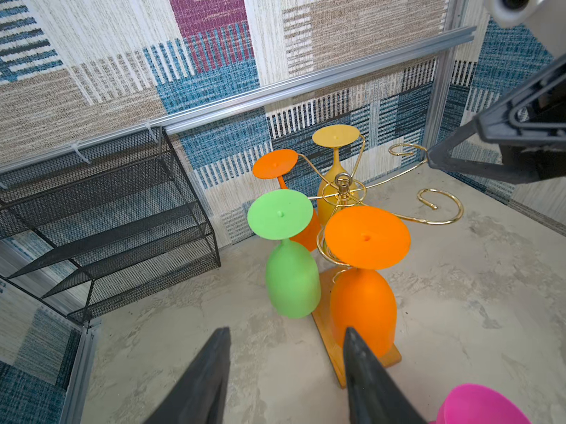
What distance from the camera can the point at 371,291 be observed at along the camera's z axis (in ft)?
0.833

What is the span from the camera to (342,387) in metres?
0.424

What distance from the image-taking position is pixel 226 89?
0.524 meters

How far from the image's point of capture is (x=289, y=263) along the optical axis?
30.9 centimetres

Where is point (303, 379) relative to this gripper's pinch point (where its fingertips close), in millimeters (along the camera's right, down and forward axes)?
(38, 244, 357)

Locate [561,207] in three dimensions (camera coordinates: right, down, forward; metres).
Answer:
(0.693, -0.011, 0.588)

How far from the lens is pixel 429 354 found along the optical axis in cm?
44.4

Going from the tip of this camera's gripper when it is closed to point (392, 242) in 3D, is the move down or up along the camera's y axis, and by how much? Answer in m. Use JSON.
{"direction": "up", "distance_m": 0.024}

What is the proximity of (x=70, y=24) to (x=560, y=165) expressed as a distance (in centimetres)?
63.1

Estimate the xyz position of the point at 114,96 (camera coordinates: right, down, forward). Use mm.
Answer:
(-324, -208, 452)

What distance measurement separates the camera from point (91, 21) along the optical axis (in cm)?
38.3

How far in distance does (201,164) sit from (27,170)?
311mm

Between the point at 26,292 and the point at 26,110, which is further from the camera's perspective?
the point at 26,292

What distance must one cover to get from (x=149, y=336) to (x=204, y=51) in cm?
60.9

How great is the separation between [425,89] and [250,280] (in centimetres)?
76.6

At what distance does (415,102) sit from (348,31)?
1.118 ft

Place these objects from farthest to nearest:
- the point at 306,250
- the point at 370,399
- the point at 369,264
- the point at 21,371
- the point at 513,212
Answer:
the point at 513,212
the point at 21,371
the point at 306,250
the point at 369,264
the point at 370,399

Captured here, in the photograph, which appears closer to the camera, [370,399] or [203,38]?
[370,399]

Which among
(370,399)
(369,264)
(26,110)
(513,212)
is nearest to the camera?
(370,399)

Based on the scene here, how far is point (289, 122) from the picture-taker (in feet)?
2.070

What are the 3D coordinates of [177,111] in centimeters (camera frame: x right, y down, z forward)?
(-22.8, -20.4, 51.1)

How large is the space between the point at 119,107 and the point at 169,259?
1.181 ft

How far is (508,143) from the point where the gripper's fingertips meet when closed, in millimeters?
150

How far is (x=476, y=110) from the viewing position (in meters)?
0.678

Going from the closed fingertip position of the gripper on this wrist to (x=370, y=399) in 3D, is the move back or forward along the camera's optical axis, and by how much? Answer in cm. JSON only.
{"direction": "back", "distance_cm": 2.5}

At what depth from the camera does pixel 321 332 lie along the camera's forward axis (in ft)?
1.598

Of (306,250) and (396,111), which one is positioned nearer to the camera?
(306,250)
